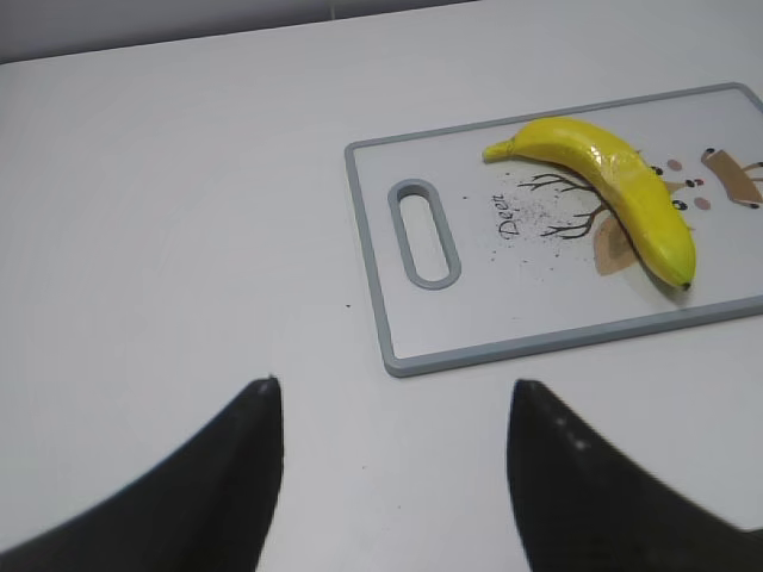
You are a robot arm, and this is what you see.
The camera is 33.7 cm above the table.
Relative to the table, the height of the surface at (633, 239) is 1.7 cm.
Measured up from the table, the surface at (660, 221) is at 3.4 cm.
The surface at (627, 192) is 3.1 cm above the table.
